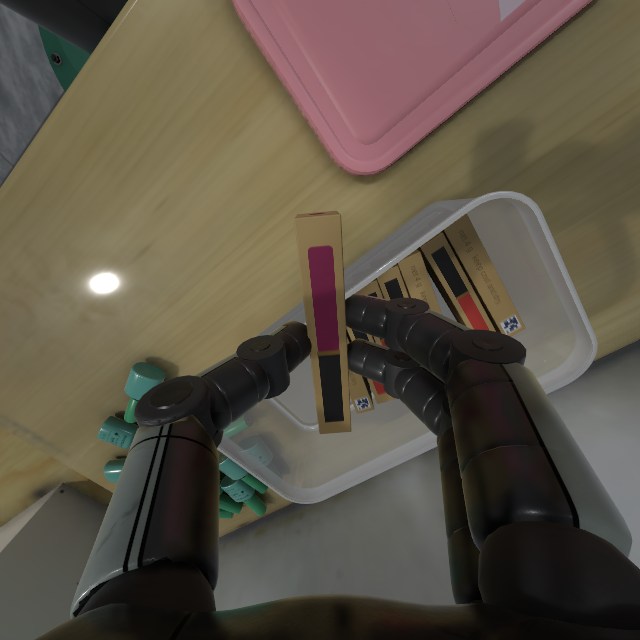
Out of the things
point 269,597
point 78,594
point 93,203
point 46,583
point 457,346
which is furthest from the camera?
point 46,583

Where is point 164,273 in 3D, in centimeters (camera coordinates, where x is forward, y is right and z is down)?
(24.0, -13.7, -4.1)

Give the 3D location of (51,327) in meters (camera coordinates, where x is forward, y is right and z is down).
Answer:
(0.266, -0.262, 0.007)

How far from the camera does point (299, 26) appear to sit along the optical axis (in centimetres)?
16.1

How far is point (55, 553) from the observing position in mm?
366

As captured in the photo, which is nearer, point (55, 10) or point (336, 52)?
point (336, 52)

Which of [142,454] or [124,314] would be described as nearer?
[142,454]

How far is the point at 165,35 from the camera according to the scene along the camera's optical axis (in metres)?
0.173

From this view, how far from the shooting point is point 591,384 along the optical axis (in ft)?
0.881

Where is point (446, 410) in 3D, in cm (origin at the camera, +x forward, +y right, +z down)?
(8.4, 3.9, 2.8)

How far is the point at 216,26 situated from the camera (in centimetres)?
17.0

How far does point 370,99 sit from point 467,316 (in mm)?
166

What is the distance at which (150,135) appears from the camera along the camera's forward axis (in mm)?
196

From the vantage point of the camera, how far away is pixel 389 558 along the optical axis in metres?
0.268

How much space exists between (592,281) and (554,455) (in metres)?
0.283

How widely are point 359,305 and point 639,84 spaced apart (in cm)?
25.2

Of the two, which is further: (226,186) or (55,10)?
(55,10)

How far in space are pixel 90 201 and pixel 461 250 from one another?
285 mm

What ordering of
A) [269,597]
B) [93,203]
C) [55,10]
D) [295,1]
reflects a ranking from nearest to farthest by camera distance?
[295,1]
[93,203]
[269,597]
[55,10]

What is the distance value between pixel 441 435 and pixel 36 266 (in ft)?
1.103

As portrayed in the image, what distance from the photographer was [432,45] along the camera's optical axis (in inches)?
6.44

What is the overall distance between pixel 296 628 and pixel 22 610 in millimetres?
551

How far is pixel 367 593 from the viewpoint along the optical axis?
258 millimetres
